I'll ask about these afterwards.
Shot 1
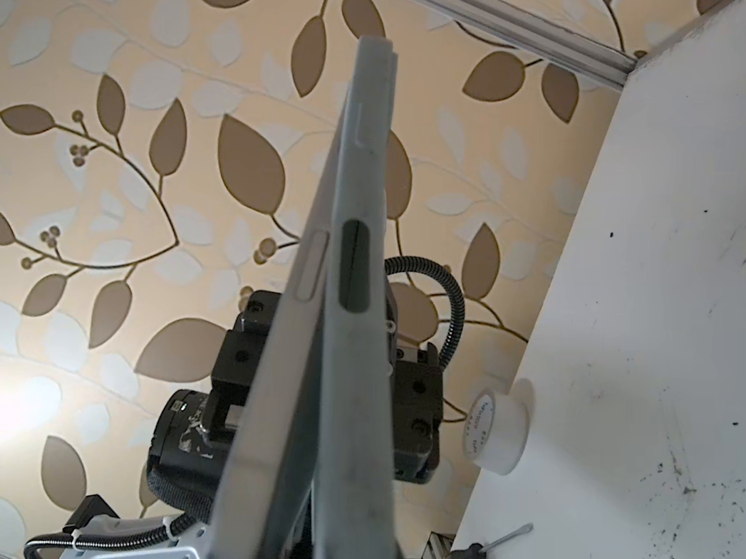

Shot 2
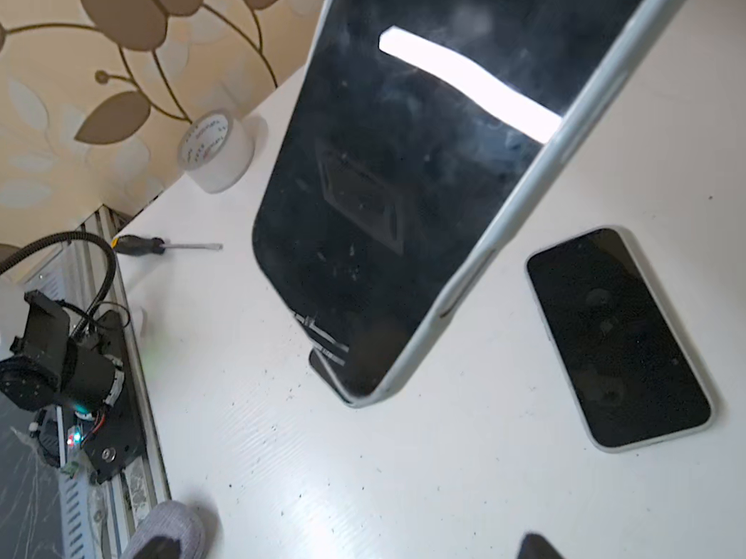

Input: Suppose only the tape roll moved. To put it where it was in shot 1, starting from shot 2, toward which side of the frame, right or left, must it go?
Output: Right.
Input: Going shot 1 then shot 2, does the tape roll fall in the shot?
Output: No.
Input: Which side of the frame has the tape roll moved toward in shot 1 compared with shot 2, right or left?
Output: Right.
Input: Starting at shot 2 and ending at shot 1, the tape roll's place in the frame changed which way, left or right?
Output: Right.
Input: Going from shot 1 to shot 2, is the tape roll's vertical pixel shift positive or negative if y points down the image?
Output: Negative.
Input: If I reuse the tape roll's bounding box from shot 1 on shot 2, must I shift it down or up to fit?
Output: Up.
